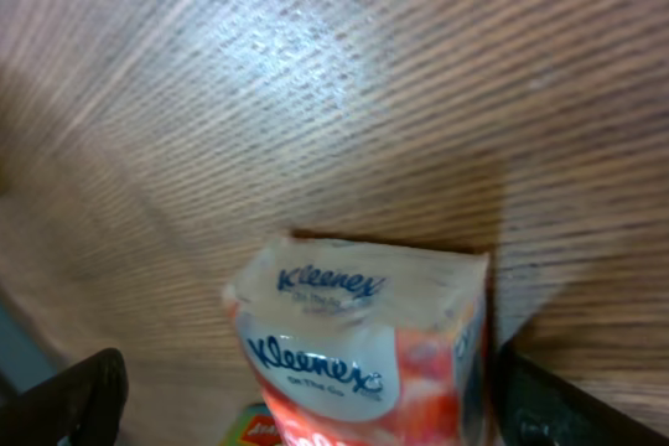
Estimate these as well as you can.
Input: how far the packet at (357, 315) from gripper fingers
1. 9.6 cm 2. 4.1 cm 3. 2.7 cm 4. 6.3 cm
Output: 3.
